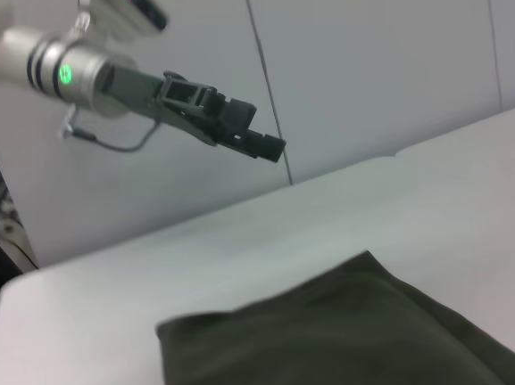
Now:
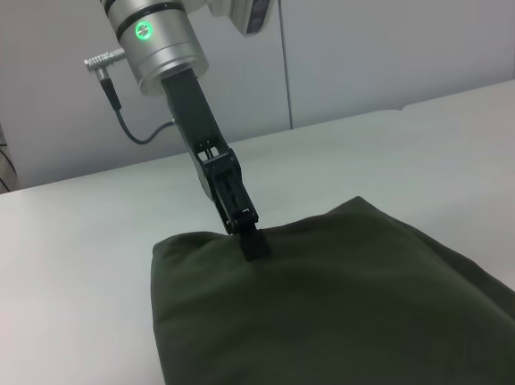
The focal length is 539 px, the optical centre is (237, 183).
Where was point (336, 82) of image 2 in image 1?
[328, 134]
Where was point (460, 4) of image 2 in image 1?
[438, 49]
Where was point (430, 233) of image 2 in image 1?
[425, 288]
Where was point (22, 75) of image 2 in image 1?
[33, 164]
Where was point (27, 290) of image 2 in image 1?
[52, 380]
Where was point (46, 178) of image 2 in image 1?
[63, 257]
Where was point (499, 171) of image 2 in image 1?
[488, 215]
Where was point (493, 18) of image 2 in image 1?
[472, 57]
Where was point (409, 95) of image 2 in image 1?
[401, 138]
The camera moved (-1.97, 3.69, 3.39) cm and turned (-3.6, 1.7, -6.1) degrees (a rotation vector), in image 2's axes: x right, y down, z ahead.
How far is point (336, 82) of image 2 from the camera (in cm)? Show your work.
In image 1: (328, 134)
Lens distortion: small
Corrected for the turn = (328, 134) rotated by (3.6, -1.7, 6.1) degrees = (319, 109)
Parallax in y = 109 - 82 = 27 px
Pixels from centre = 109 - 183 = -74 px
Depth = (focal length · move down - pixels from centre · move ahead) / parallax = (539 · 3.69 - (-74) · 3.39) / 27 = (1988.91 - (-250.86)) / 27 = 2239.77 / 27 = 83.0 cm
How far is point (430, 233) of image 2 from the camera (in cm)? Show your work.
In image 1: (425, 288)
Lens distortion: small
Corrected for the turn = (425, 288) rotated by (3.6, -1.7, 6.1) degrees = (395, 271)
Parallax in y = 271 - 233 = 38 px
Pixels from centre = 271 - 183 = 88 px
Depth = (focal length · move down - pixels from centre · move ahead) / parallax = (539 · 3.69 - 88 · 3.39) / 38 = (1988.91 - 298.32) / 38 = 1690.59 / 38 = 44.5 cm
